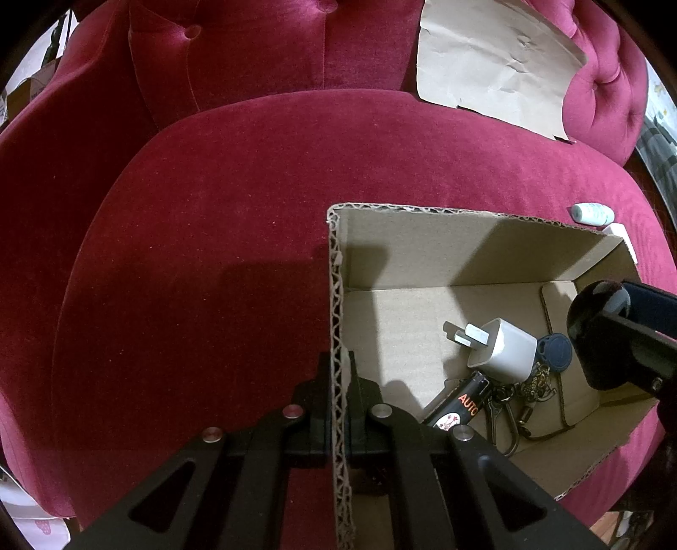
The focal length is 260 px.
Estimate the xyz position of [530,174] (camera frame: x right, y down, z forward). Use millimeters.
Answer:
(210, -126, 198)

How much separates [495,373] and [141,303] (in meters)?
0.22

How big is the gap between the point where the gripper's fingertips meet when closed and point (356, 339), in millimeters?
16

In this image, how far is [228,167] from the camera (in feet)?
0.64

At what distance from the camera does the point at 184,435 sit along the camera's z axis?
0.371 ft

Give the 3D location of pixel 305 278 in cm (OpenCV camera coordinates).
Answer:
(-1.6, -0.8, 15.1)

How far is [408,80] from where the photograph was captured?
0.868 feet

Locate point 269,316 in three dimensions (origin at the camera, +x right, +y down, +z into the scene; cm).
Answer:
(-3.6, 1.3, 14.2)

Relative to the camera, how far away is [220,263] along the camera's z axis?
15.6cm

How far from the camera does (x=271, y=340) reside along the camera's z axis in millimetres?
136

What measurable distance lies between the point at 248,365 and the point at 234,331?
0.071 feet

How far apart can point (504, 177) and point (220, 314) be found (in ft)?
0.87

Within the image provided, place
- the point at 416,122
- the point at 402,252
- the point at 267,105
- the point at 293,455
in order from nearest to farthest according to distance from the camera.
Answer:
the point at 293,455 → the point at 402,252 → the point at 416,122 → the point at 267,105

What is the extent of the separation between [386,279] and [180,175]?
211mm

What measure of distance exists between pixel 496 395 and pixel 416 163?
0.18 metres

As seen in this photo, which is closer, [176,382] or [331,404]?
[331,404]

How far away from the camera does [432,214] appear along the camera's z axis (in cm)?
8.9

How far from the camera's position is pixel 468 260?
4.74 inches

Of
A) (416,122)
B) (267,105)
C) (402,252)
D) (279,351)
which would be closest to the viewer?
(402,252)

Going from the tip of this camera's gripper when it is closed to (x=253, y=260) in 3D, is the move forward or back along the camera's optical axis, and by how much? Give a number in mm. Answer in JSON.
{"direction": "forward", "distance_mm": 26}

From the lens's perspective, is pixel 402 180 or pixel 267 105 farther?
pixel 267 105

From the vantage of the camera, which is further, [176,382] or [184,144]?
[184,144]

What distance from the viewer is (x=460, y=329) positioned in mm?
136

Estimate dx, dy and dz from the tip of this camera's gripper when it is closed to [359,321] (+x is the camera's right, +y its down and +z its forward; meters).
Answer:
(0.014, -0.019, 0.008)

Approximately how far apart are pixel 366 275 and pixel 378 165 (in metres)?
0.11

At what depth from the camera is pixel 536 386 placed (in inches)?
4.07

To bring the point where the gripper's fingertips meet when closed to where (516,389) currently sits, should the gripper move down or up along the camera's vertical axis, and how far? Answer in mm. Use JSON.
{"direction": "down", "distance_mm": 18}
